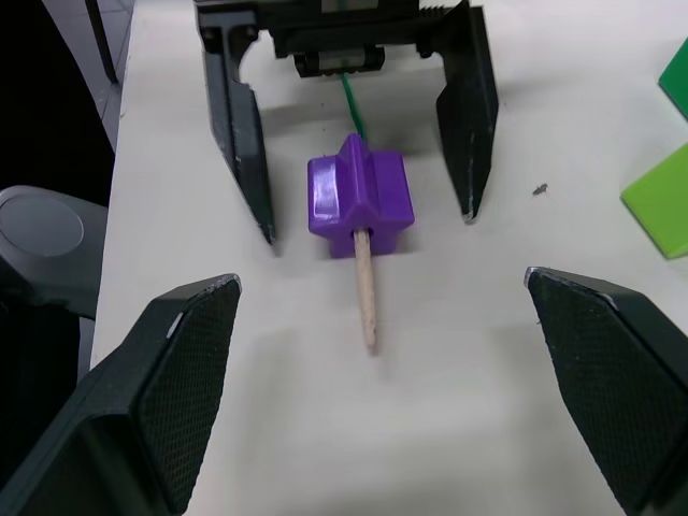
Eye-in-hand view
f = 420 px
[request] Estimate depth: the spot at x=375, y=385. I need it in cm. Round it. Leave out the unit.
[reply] 13
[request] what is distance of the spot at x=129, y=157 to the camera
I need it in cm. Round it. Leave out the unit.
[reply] 19
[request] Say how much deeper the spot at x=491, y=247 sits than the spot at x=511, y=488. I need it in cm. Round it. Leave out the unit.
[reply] 4
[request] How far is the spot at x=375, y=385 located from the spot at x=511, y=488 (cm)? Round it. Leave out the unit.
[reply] 5
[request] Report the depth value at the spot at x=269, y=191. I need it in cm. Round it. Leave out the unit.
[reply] 15
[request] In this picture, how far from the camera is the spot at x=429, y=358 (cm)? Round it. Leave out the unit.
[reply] 14
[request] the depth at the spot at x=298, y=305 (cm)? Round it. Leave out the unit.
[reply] 15
